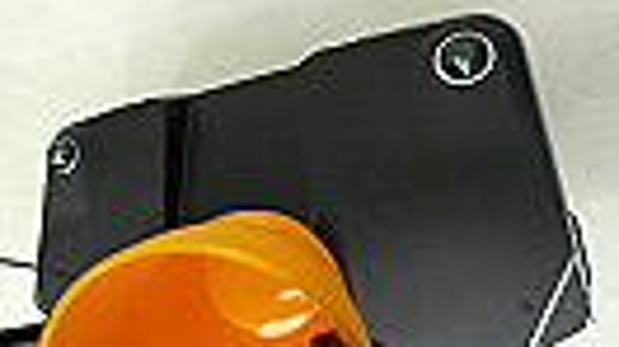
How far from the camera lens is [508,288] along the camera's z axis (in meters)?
0.382

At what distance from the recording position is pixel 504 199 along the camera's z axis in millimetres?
395

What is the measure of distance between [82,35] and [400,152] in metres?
0.912

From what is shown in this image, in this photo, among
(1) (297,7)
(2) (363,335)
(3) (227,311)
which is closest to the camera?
(2) (363,335)

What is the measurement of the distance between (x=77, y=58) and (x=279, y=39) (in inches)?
21.00

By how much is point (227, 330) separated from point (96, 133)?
52.5 centimetres

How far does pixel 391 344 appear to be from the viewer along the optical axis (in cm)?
40.4

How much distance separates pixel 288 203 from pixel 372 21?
0.434m

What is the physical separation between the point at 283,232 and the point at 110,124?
52.3 cm

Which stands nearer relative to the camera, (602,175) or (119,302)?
(119,302)

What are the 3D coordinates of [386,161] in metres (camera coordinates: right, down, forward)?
(0.077, -0.012, 0.432)

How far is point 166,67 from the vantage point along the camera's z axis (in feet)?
2.941

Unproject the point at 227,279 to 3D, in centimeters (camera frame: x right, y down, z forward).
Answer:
(-3.2, 4.1, 16.4)

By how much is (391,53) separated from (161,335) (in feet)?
1.243

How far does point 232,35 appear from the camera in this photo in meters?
0.853

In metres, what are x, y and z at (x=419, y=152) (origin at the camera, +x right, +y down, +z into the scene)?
(0.108, -0.021, 0.424)

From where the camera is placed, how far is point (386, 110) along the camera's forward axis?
0.441 meters

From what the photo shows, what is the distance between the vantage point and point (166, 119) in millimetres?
558

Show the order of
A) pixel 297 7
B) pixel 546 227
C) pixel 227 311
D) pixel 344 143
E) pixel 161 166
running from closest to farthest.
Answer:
pixel 227 311 < pixel 546 227 < pixel 344 143 < pixel 161 166 < pixel 297 7

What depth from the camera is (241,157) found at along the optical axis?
542 millimetres

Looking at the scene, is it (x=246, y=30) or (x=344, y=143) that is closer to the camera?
(x=344, y=143)

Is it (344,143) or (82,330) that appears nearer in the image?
(82,330)

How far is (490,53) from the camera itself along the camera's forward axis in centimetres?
41.1
